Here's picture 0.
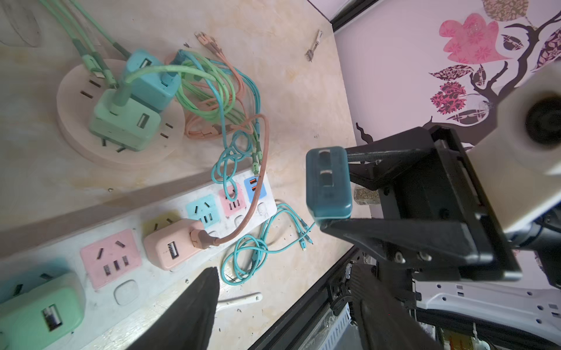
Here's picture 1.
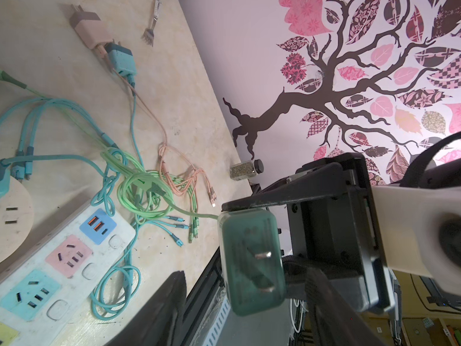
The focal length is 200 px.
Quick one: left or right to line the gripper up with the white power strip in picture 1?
Left.
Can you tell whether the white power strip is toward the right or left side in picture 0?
Left.
